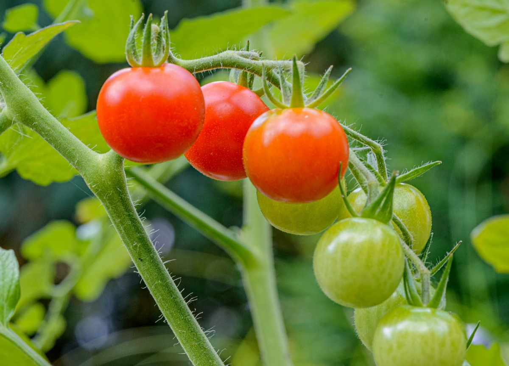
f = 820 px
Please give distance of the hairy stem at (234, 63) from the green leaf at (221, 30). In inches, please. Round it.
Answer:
That's roughly 5 inches.
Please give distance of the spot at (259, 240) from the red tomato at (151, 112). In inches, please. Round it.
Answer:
That's roughly 7 inches.
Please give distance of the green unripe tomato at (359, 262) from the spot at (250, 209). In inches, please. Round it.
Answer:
That's roughly 8 inches.
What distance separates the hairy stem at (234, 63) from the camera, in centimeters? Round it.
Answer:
About 22 centimeters.
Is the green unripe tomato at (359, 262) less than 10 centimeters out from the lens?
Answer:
no
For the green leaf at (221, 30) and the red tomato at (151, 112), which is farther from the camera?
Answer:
My answer is the green leaf.
